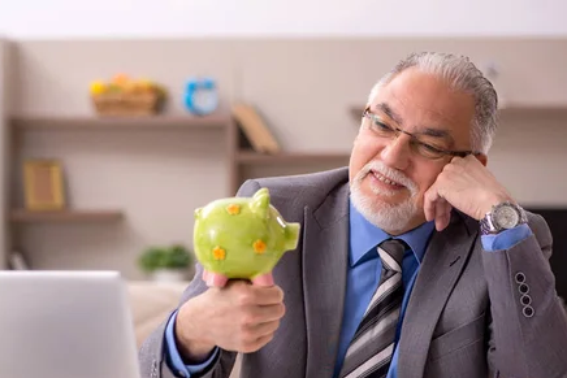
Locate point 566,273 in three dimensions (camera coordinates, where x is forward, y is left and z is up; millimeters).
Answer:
(5092, -1460, -437)

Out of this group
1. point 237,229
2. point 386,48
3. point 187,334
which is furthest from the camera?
point 386,48

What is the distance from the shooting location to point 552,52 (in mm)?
5199

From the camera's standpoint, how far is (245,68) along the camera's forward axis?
205 inches

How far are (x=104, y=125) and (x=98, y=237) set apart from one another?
600 millimetres

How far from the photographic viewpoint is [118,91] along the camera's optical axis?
506 centimetres

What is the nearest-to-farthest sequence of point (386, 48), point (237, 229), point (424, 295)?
point (237, 229), point (424, 295), point (386, 48)

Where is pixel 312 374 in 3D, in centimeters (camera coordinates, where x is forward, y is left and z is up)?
(159, -5, -30)

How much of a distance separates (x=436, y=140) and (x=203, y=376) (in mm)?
586

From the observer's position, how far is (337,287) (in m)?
1.66

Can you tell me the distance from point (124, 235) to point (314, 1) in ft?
5.31

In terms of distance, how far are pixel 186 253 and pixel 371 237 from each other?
3459mm

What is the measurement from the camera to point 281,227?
1.16m

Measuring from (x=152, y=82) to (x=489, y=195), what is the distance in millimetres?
3742

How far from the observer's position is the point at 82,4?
17.5 ft

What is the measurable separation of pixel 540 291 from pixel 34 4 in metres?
4.37

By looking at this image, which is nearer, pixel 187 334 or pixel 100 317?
pixel 100 317

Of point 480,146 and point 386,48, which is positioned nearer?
point 480,146

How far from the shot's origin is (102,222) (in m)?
5.26

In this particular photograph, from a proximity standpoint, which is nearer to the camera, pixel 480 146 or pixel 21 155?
pixel 480 146

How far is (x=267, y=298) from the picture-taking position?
1.19 meters

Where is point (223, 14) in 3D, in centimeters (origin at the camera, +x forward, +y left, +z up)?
(530, 33, 94)

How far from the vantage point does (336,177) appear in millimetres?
1842
